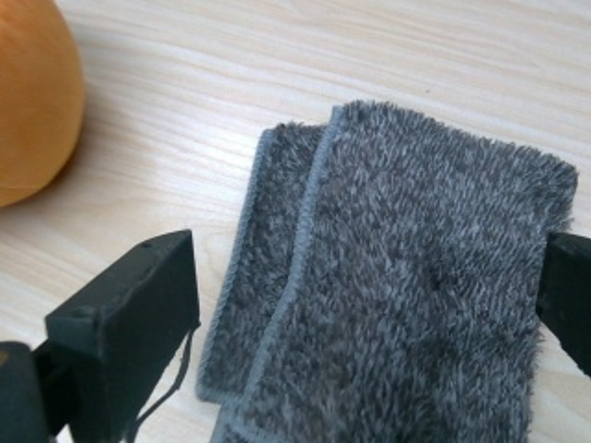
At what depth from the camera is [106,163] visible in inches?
8.69

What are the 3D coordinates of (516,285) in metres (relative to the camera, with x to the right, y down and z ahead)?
(0.089, 0.026, 0.154)

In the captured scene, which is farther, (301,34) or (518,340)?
(301,34)

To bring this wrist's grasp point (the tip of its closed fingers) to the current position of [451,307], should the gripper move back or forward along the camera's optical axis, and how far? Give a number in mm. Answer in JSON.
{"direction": "forward", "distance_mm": 43}

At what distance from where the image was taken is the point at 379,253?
0.14 metres

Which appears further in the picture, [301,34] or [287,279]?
[301,34]

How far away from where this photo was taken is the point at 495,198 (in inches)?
6.45

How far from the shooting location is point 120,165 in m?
0.22

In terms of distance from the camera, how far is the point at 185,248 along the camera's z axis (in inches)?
3.62

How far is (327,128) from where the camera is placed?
189mm

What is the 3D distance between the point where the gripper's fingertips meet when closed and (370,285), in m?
0.03

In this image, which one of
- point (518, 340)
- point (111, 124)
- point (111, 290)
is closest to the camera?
point (111, 290)

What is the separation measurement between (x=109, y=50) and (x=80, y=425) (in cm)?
25.0

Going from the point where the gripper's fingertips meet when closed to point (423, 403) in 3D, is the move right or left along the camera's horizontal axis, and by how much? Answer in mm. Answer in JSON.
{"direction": "right", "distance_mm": 20}

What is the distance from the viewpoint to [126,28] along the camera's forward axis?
10.50 inches

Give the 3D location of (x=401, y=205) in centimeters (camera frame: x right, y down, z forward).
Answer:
(4.1, -0.6, 15.3)

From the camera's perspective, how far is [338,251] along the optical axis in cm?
16.7

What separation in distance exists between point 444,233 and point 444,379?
0.06 meters

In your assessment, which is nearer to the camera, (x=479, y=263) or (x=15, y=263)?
(x=479, y=263)

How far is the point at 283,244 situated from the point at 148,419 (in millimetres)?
87

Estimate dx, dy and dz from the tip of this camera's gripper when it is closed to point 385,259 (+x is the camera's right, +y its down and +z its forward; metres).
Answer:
(0.013, 0.007, 0.031)

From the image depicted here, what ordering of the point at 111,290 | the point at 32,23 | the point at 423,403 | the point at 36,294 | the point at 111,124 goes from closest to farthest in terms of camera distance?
the point at 111,290
the point at 423,403
the point at 32,23
the point at 36,294
the point at 111,124

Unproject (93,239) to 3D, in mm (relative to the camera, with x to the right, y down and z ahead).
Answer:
(-96, 8, 202)

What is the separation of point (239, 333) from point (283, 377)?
2.6cm

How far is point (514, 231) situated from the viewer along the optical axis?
0.523 ft

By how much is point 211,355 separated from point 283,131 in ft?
0.36

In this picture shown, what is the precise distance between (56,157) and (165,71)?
0.09 metres
